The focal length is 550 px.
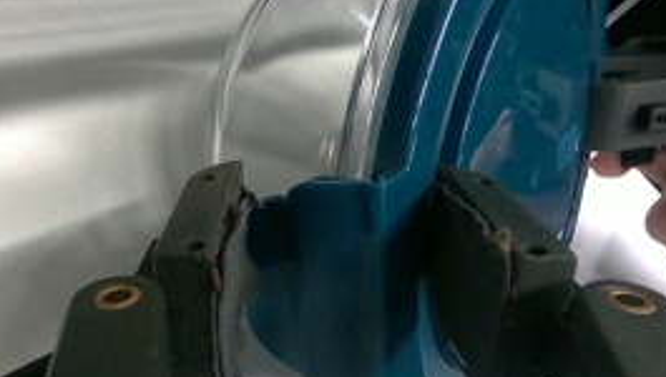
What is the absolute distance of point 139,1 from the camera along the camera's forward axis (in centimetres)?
21.1

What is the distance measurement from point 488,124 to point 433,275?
0.185 feet

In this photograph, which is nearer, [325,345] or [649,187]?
[325,345]

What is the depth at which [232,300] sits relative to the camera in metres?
0.083

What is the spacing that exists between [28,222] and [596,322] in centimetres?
13.1

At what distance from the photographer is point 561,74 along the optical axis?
179mm

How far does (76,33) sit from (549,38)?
0.153 meters

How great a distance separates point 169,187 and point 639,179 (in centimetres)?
43.4

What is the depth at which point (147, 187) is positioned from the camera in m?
0.165

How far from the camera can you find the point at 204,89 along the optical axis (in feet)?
0.674

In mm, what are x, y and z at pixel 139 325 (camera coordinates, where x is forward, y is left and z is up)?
(62, 23, -16)

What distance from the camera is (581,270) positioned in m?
0.325

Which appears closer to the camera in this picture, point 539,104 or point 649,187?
point 539,104

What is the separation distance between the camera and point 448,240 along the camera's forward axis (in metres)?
0.095

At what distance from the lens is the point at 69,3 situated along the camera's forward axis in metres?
0.188

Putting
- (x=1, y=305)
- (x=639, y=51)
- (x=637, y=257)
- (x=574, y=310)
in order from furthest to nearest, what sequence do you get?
(x=637, y=257) → (x=639, y=51) → (x=1, y=305) → (x=574, y=310)

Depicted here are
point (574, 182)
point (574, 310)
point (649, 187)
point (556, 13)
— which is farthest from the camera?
point (649, 187)

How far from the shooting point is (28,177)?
5.64 inches

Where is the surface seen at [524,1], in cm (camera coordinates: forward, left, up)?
(13.8, -4.7, 4.6)

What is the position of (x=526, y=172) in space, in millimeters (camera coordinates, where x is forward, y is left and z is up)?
(178, -61, 5)

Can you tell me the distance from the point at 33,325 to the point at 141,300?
7.5cm

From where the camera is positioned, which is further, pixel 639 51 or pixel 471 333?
pixel 639 51

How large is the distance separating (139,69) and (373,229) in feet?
0.443
